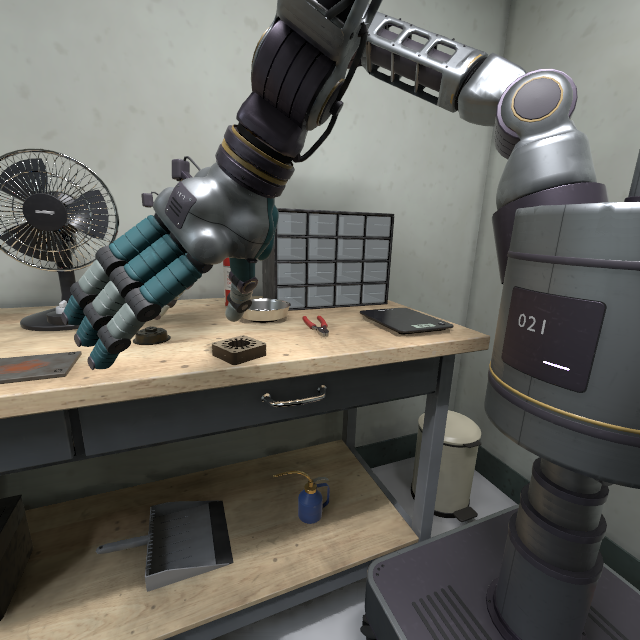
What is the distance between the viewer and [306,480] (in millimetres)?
1272

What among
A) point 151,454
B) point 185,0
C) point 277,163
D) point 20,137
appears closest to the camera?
point 277,163

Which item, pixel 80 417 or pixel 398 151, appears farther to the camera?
pixel 398 151

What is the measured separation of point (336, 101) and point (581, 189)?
48.5cm

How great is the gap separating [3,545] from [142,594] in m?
0.35

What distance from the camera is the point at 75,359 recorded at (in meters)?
0.62

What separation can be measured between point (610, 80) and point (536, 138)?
813mm

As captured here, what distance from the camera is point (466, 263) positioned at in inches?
64.03

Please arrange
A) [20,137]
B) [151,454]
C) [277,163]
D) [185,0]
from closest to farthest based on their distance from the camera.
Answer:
[277,163], [20,137], [185,0], [151,454]

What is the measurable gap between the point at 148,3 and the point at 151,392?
1090mm

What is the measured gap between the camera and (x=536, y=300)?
55.7 cm

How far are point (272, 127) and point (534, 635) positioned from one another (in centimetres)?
106.5

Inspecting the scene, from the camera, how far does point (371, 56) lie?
0.80m

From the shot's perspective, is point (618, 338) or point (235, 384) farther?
point (235, 384)

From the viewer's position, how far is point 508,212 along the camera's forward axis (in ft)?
2.12

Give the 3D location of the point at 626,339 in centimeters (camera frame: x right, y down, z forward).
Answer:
(42.3, 2.7, 47.5)

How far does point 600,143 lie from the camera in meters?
1.13

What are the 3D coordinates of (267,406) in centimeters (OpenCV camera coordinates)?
(-11.2, 18.4, 73.3)

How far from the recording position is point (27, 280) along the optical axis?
1010mm

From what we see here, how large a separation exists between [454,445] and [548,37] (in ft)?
5.09

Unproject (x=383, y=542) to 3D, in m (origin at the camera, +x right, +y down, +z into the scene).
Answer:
(0.190, 0.665, 1.028)

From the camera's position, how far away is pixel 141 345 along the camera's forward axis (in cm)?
72.2

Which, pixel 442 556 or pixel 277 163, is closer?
pixel 277 163
